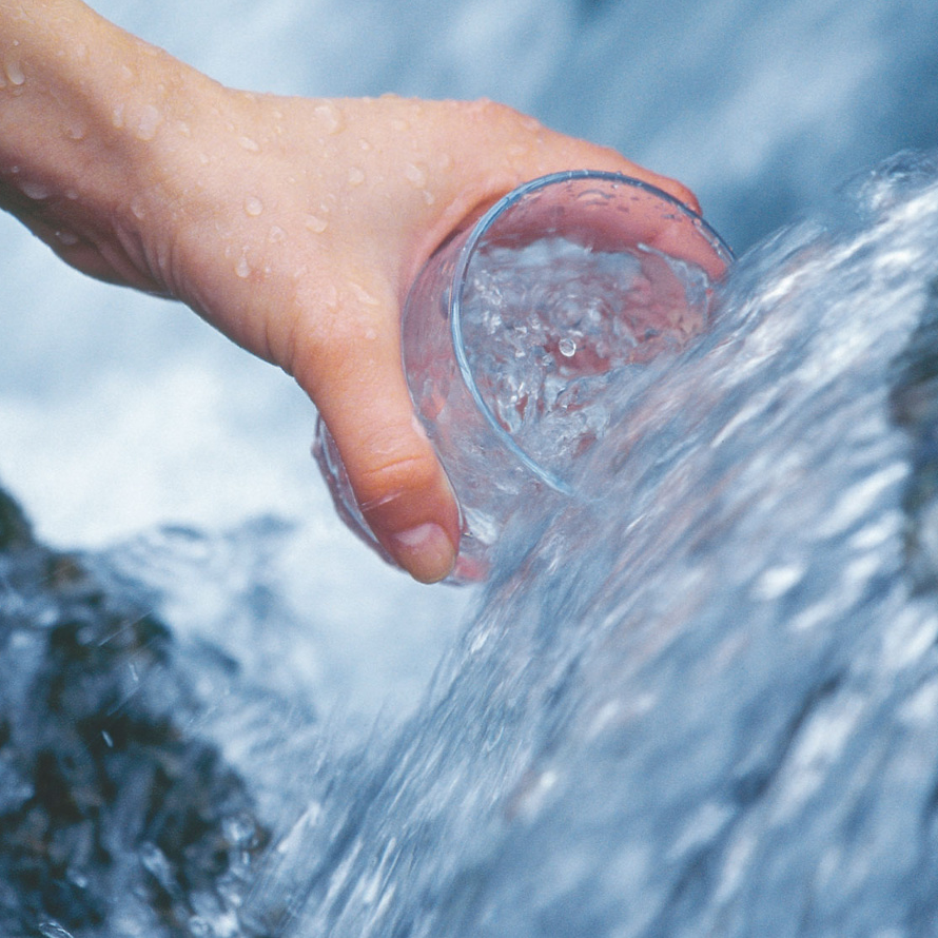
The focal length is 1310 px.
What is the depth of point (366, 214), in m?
0.299
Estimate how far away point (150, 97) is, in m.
0.301
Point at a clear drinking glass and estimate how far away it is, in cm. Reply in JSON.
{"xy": [540, 339], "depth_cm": 28.5}
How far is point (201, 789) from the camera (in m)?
0.358
